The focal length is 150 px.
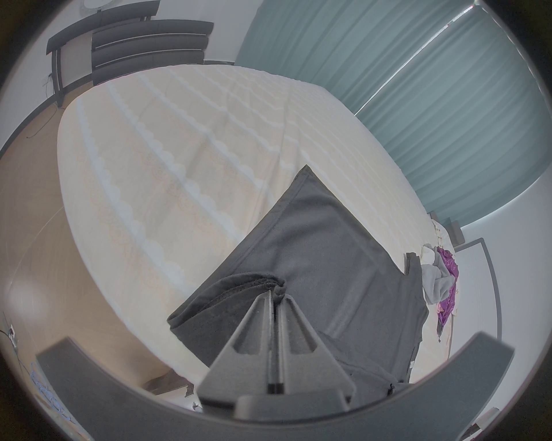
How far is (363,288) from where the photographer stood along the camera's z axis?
0.712 ft

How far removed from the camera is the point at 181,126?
18.5cm

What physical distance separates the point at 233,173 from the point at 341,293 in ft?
0.755

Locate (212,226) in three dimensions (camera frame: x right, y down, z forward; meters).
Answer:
(-0.070, 0.007, 0.157)

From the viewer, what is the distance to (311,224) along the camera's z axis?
214mm

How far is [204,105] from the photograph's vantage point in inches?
9.01

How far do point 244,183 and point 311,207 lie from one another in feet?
0.348

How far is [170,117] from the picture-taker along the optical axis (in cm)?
18.2

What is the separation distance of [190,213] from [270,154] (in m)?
0.165

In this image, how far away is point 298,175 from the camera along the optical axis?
0.811ft

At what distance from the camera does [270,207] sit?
0.658 feet

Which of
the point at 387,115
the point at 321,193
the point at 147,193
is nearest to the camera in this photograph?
the point at 147,193

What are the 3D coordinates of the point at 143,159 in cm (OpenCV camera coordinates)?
(-16.6, -7.7, 14.1)

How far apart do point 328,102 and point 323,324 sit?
3.291 feet

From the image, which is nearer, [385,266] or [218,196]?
[218,196]

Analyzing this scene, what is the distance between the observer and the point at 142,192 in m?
0.130

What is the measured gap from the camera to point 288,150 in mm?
272

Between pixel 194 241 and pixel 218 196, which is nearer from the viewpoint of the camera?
pixel 194 241

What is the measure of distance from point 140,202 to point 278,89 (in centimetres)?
56.8

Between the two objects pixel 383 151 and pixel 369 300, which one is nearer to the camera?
pixel 369 300

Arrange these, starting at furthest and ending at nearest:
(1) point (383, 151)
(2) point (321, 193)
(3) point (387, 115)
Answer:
(3) point (387, 115) → (1) point (383, 151) → (2) point (321, 193)

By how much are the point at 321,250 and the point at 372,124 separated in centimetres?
154.1

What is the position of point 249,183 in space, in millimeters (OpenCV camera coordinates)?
(-36, -52, 203)
